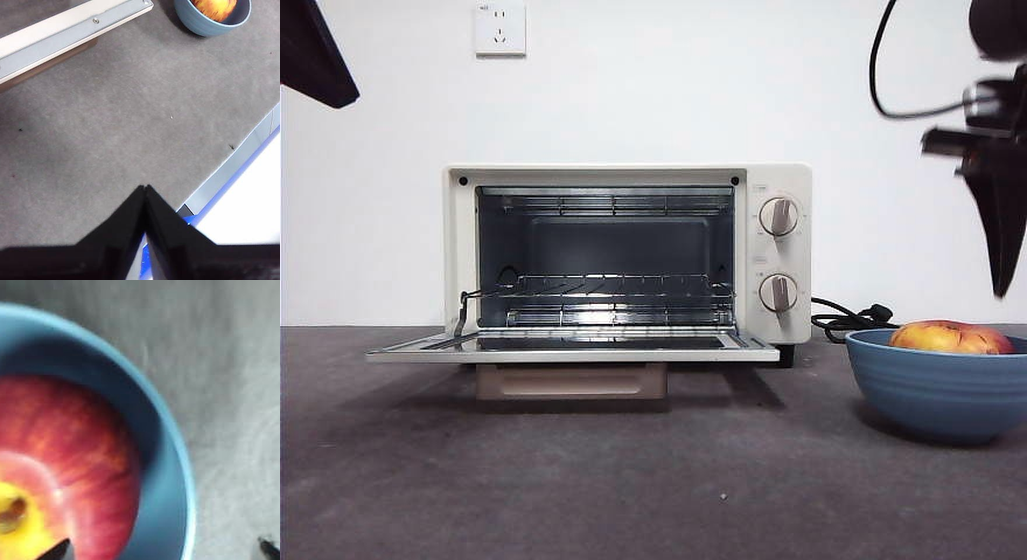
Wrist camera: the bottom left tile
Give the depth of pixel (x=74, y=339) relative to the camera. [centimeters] 17.9 cm.
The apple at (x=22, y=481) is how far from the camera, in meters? 0.162 m.
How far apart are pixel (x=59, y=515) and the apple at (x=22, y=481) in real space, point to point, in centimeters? 1.5 cm.
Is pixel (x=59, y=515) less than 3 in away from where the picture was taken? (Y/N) N.
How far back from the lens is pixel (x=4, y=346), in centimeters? 19.1 cm.
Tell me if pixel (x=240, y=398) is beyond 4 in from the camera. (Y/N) Y.
